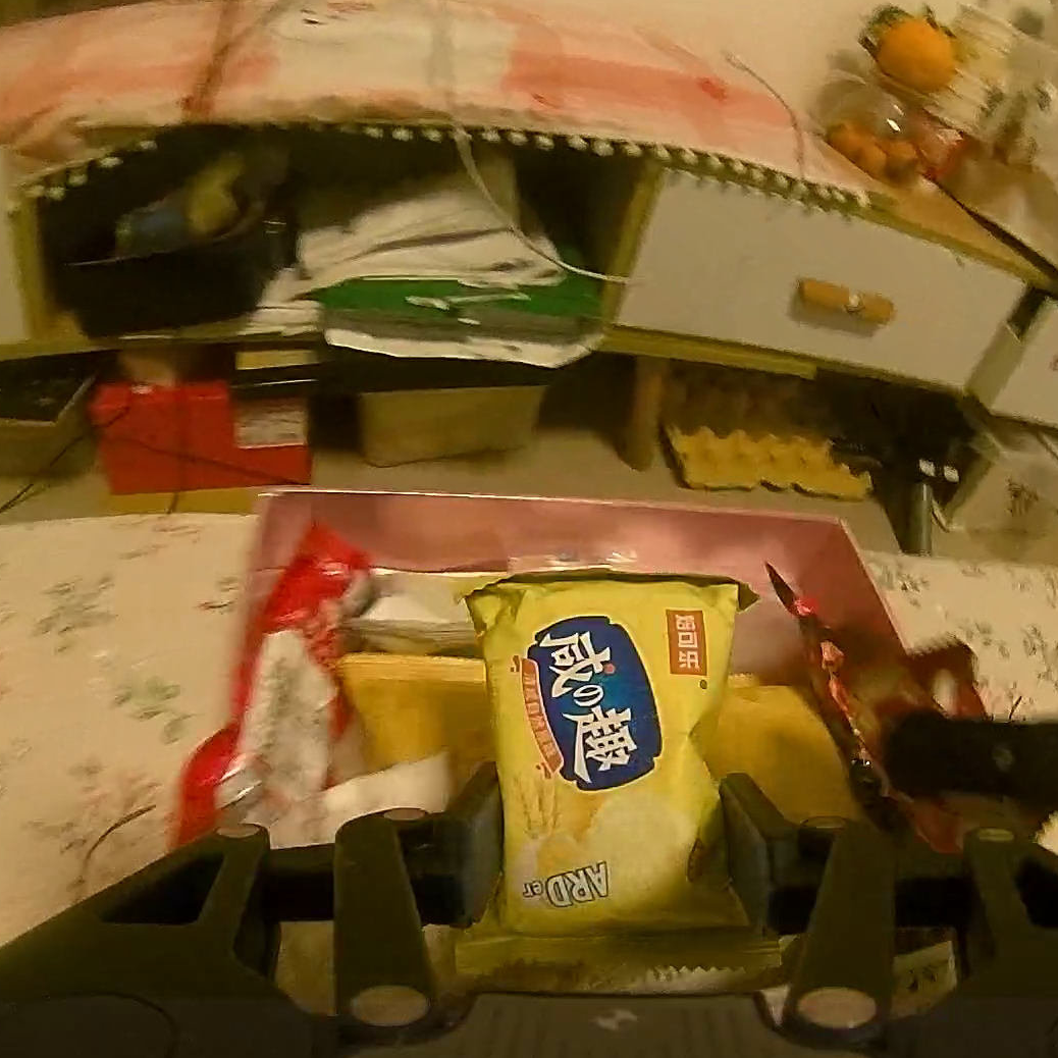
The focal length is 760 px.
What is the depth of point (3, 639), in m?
0.229
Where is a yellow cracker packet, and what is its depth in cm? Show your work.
Pixel: (605, 670)
Endpoints: (610, 573), (618, 929)
Size in the image = sqrt((618 - 610)^2 + (929 - 573)^2) = 356 px
True size ≈ 6.8 cm
Depth = focal length * true size / size in the image = 760 * 6.8 / 356 = 14.5 cm
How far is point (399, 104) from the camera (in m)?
0.469
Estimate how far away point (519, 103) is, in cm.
50.0
